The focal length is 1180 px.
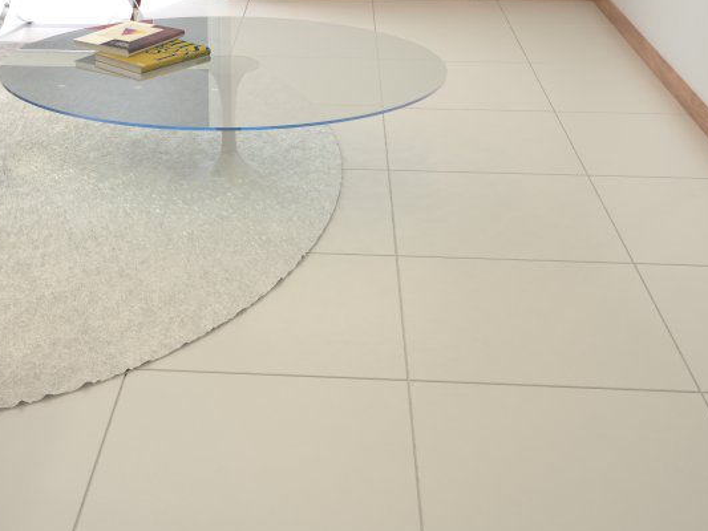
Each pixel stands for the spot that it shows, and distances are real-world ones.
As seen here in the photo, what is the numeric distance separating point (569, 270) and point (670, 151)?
115 cm

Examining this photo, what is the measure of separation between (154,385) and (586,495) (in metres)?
1.03

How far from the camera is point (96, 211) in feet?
12.5

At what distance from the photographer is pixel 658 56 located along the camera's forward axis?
531 centimetres

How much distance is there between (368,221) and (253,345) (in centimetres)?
87

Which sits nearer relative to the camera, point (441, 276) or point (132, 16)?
point (441, 276)

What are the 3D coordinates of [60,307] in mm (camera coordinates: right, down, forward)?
(-808, 118, 3222)

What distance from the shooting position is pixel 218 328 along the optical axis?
3.16m

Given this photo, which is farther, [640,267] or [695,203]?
[695,203]

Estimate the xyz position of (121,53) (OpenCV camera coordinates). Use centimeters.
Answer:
(-80, -72, 395)

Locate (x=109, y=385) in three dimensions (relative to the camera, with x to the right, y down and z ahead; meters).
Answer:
(-0.60, 0.29, 2.89)

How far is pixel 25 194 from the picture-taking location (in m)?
3.90

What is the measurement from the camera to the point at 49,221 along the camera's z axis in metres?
3.73

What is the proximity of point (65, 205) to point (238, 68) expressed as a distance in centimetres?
74

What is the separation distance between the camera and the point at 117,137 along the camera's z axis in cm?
444

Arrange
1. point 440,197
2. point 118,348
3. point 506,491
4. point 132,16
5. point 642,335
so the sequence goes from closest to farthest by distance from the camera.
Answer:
point 506,491 → point 118,348 → point 642,335 → point 440,197 → point 132,16

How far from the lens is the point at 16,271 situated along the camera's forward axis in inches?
134

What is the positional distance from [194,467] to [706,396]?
4.08ft

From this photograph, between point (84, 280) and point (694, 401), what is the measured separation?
64.9 inches

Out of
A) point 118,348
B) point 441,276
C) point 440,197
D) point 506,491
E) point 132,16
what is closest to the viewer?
point 506,491

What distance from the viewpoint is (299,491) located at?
256 centimetres

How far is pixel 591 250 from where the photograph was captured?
12.1 ft

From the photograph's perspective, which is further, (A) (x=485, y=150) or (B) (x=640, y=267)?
(A) (x=485, y=150)
